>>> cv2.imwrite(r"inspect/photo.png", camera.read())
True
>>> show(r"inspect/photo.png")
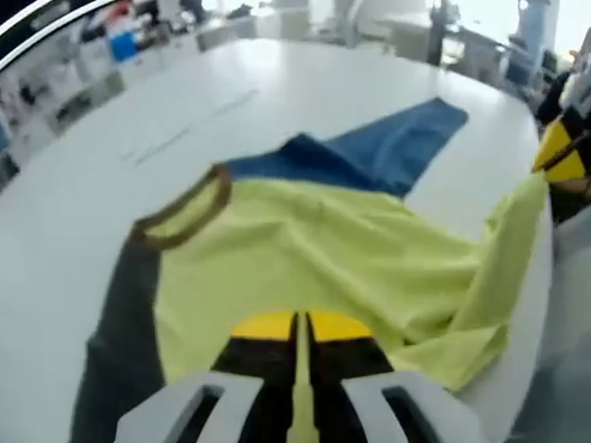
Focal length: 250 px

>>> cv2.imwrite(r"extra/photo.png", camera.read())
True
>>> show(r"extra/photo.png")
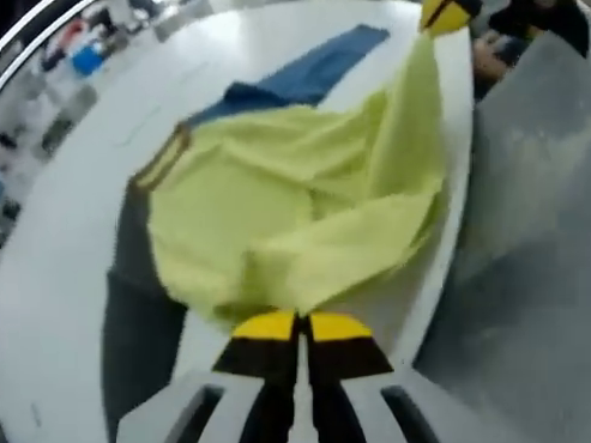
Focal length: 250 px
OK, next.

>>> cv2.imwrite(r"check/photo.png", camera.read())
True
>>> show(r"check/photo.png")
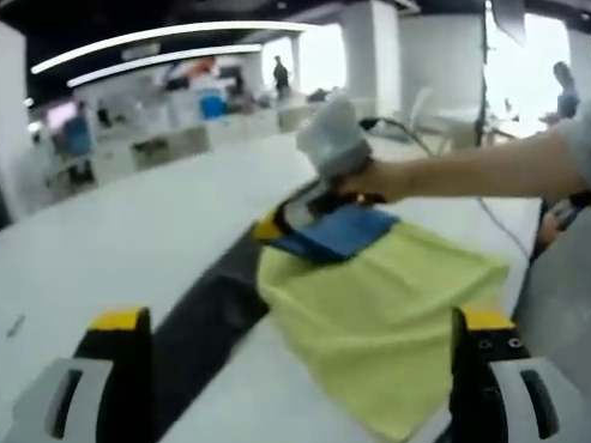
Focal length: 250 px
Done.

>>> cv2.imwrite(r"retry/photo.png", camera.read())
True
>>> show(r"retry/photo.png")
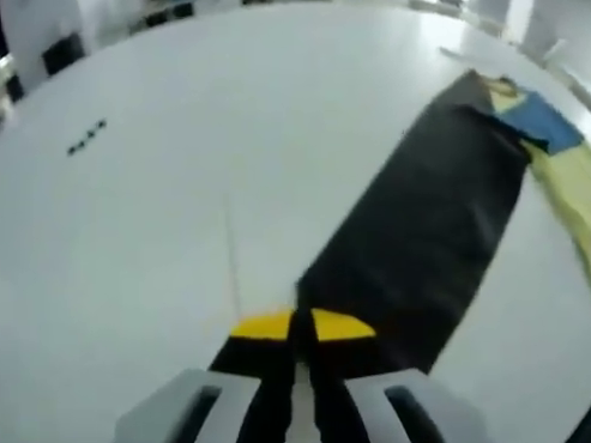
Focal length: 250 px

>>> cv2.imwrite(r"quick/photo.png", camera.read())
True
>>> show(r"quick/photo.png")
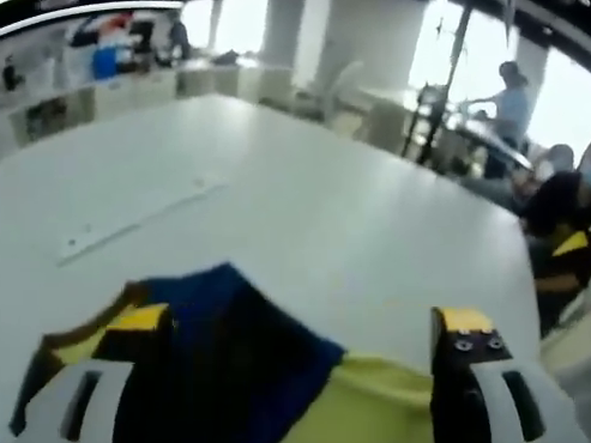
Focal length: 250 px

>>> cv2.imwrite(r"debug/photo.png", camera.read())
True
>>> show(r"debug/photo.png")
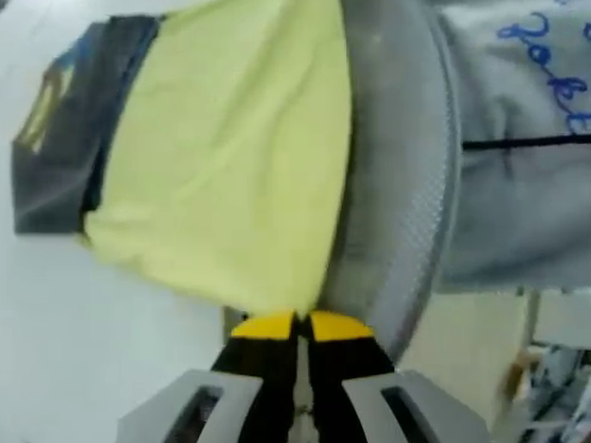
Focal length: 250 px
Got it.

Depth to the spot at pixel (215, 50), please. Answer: 19.4 cm
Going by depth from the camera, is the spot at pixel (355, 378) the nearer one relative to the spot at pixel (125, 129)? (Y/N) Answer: Y
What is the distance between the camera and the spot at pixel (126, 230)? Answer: 17.7 cm
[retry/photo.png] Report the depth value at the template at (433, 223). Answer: 15.2 cm
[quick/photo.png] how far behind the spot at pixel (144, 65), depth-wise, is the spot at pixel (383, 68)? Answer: 232.5 cm
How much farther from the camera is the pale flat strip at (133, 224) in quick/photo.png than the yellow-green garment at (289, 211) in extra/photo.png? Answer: 5.2 cm
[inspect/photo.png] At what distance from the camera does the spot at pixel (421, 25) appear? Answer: 142.7 cm
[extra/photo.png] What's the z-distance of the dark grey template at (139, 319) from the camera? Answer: 23.4 cm
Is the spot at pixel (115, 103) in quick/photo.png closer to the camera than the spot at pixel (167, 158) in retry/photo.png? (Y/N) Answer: N
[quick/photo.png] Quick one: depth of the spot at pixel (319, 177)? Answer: 48.1 cm
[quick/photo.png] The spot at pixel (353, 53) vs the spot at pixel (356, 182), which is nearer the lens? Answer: the spot at pixel (356, 182)
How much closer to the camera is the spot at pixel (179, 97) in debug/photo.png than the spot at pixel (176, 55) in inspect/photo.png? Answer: 155.3 cm
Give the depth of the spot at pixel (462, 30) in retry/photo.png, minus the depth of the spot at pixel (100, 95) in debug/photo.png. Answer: 39.7 cm
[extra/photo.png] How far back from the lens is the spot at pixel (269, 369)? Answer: 6.7 cm
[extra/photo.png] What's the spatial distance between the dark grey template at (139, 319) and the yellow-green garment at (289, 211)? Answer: 20.9 cm
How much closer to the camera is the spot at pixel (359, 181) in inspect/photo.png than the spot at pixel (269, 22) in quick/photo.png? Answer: 320.1 cm
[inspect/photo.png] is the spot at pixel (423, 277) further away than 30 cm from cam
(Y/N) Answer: N
